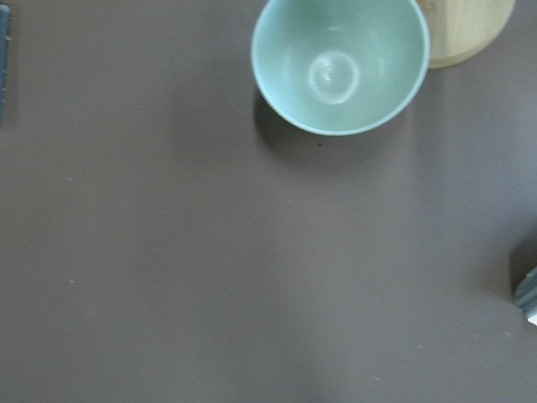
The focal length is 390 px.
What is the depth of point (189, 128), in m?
0.360
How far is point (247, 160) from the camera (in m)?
0.356
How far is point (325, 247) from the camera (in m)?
0.349
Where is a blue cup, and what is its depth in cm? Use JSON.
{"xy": [340, 65], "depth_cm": 32.7}
